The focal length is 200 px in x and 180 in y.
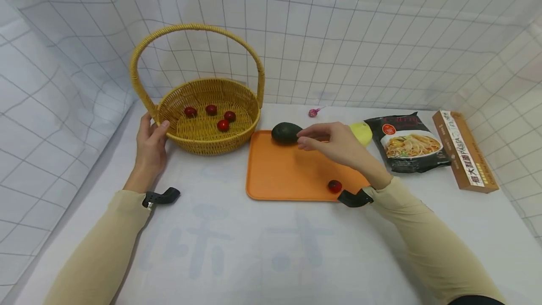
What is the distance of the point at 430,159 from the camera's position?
505 mm

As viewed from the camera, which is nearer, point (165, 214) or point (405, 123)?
point (165, 214)

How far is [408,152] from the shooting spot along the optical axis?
19.91 inches

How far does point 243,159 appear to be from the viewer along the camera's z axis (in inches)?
19.92

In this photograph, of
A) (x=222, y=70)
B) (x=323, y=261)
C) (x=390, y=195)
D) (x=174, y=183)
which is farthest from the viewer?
(x=222, y=70)

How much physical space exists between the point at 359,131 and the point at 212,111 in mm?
403

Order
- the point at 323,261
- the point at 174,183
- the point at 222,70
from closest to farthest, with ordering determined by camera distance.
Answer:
1. the point at 323,261
2. the point at 174,183
3. the point at 222,70

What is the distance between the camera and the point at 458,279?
0.294 meters

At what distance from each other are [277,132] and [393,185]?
0.287 metres

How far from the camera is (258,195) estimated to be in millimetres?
457

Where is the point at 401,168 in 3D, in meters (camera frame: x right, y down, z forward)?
(0.301, 0.044, 0.500)

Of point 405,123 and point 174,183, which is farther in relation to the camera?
point 405,123

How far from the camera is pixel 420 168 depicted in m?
0.506

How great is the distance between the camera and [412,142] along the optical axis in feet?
1.697

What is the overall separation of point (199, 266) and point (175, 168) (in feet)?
0.778

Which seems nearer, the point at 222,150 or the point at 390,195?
the point at 390,195

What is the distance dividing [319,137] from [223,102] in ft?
1.095

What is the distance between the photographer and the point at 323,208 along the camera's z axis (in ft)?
1.485

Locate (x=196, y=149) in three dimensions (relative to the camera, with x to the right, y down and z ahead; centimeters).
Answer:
(-19.1, -0.8, 46.8)

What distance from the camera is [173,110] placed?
1.804ft

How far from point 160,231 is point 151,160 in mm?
160

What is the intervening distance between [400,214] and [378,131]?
29.3 centimetres

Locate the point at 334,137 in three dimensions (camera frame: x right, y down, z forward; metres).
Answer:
(0.104, -0.032, 0.381)
